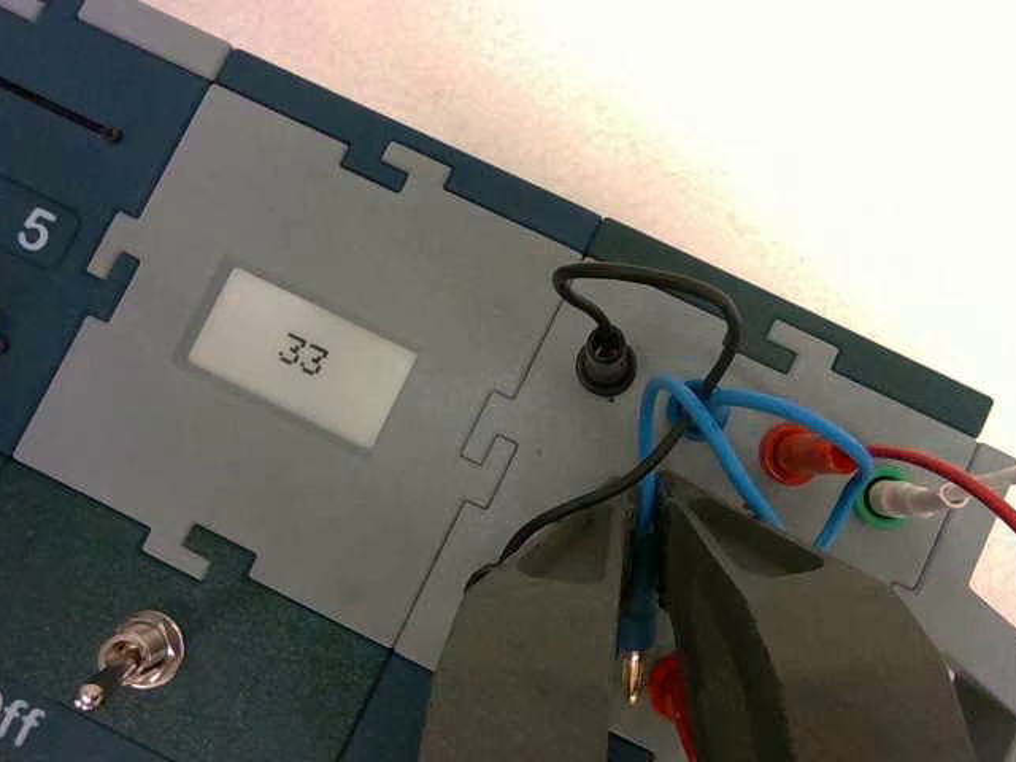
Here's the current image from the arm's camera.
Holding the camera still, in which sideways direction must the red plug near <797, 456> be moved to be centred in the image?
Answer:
left
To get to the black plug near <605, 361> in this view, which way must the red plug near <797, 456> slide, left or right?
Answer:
left
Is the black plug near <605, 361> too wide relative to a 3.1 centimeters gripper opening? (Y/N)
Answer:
N
